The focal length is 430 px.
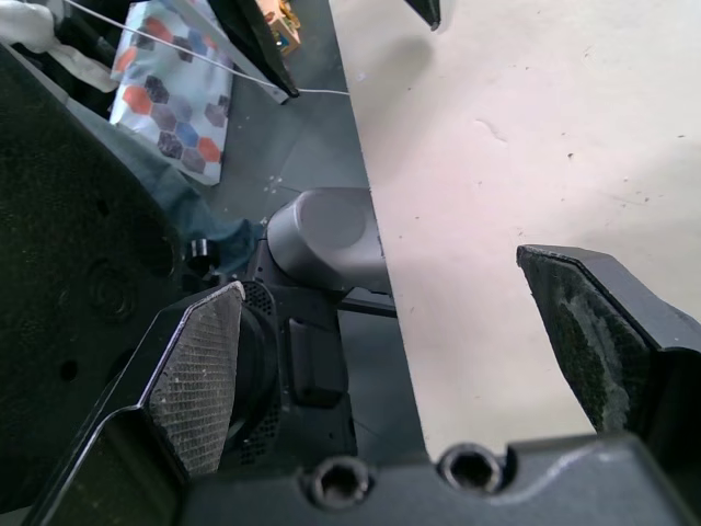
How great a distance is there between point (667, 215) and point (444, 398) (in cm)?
8.8

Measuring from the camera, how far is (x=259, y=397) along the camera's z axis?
0.858ft

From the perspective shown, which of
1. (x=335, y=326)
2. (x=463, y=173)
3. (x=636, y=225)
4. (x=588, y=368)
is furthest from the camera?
(x=335, y=326)

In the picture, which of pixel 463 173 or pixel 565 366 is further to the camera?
pixel 463 173

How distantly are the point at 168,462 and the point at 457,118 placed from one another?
0.168m

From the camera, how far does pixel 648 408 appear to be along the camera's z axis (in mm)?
62

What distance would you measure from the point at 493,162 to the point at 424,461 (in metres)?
0.137

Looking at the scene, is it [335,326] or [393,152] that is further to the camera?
[335,326]

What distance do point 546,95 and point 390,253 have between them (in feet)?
0.283

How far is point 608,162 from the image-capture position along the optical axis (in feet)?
0.472

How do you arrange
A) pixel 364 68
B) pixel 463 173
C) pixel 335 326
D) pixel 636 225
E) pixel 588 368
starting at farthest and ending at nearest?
1. pixel 335 326
2. pixel 364 68
3. pixel 463 173
4. pixel 636 225
5. pixel 588 368

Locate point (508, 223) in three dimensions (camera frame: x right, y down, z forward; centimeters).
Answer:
(5.8, -1.5, 15.3)

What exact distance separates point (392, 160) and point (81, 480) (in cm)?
16.5

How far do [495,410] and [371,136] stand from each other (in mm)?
132

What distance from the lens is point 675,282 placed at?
0.120 metres

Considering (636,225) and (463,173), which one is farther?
(463,173)

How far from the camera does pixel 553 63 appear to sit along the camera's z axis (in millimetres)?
171

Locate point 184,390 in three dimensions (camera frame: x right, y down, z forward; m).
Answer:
(-0.027, 0.021, 0.072)

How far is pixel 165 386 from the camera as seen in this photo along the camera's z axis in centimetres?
6.7

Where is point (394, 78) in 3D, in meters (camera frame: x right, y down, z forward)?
(0.025, -0.092, 0.212)

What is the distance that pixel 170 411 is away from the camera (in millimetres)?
67

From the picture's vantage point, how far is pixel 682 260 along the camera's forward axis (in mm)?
121

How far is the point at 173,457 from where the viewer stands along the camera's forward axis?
2.62 inches
